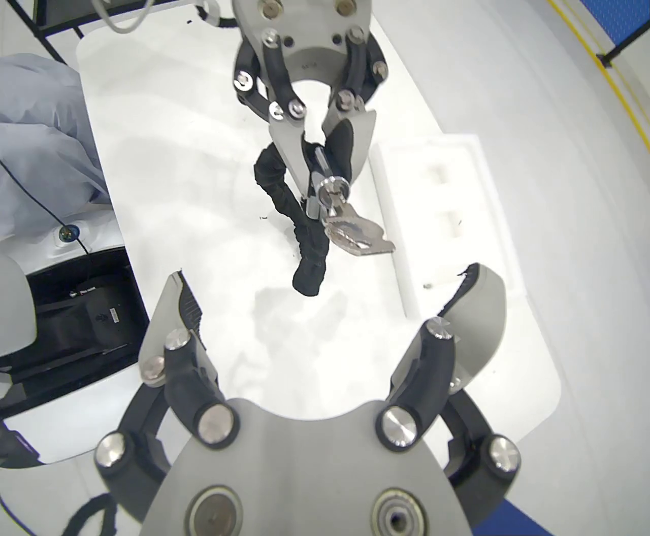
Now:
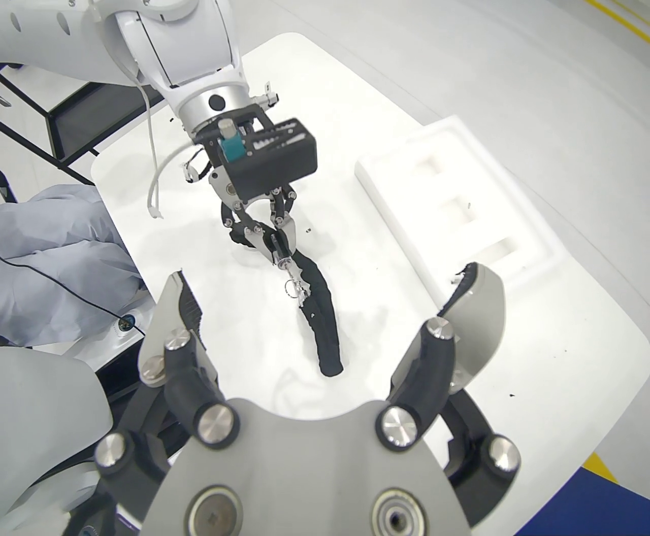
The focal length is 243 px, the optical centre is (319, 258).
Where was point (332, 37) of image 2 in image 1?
[374, 7]
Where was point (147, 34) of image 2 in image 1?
out of view
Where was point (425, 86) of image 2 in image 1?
[444, 95]
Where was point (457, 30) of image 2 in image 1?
[491, 54]
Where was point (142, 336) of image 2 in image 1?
[83, 252]
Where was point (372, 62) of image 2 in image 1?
[404, 50]
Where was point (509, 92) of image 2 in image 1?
[513, 132]
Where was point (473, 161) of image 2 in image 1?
[477, 183]
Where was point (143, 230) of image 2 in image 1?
[120, 134]
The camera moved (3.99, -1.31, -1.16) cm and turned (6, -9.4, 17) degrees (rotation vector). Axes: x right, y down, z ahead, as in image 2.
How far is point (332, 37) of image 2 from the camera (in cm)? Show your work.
In image 1: (374, 7)
Lens distortion: too large to triangulate
Depth ≈ 133.4 cm
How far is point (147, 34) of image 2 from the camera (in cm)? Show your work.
In image 1: out of view, so can't triangulate
Depth ≈ 18.1 cm
